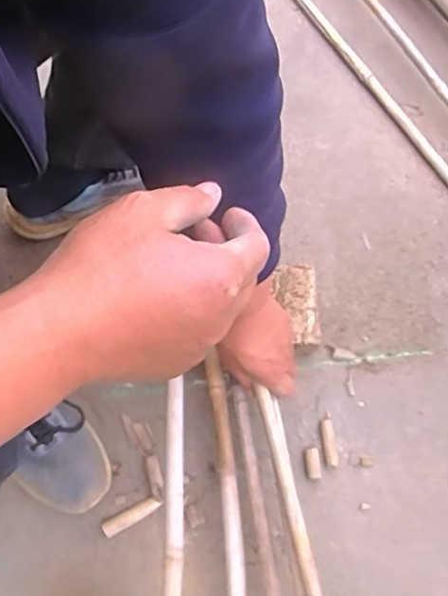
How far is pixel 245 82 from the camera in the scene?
1.167 ft

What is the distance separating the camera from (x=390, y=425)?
2.401 feet

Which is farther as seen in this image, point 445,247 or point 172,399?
point 445,247

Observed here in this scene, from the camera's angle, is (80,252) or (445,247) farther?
(445,247)

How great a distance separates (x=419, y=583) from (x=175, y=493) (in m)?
0.34

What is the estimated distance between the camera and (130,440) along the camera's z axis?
69.6cm

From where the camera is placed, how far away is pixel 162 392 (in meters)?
0.72

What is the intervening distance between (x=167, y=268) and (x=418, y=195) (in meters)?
0.72

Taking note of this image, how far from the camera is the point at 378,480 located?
707mm

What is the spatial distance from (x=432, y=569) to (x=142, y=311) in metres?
0.61

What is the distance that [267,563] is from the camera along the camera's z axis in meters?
0.58

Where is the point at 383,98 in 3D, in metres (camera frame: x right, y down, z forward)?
(0.253, -0.320, 0.933)

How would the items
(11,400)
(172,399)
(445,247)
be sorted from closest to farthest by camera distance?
(11,400)
(172,399)
(445,247)

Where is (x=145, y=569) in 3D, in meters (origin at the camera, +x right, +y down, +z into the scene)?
(-0.095, 0.325, 0.641)

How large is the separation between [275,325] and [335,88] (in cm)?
51.8

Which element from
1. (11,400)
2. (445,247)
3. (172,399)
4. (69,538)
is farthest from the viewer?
(445,247)

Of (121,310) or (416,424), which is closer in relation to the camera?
(121,310)

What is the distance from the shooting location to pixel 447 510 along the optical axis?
0.70 metres

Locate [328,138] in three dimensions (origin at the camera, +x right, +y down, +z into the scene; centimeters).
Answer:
(16.1, -25.0, 90.0)

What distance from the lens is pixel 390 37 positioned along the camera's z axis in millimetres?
940

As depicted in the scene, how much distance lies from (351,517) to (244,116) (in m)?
0.52

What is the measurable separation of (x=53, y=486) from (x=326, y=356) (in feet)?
1.28

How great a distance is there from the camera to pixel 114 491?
0.67m
